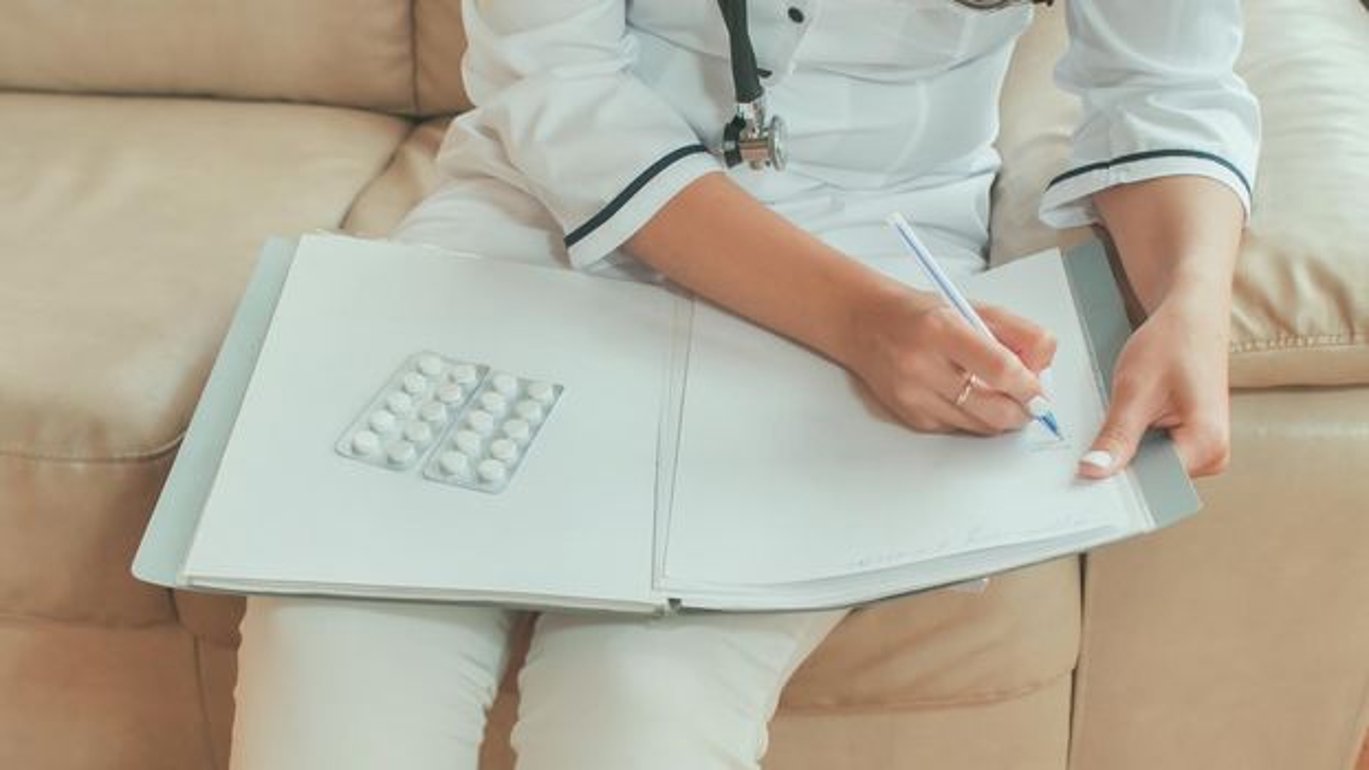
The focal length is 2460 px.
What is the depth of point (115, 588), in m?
1.321
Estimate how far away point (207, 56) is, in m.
1.670
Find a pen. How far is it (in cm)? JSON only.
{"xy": [962, 306], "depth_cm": 117.0}
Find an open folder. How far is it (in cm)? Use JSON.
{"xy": [628, 447], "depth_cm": 117.6}
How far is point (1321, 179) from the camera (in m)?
1.284
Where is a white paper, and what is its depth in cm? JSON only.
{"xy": [410, 511], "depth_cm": 113.5}
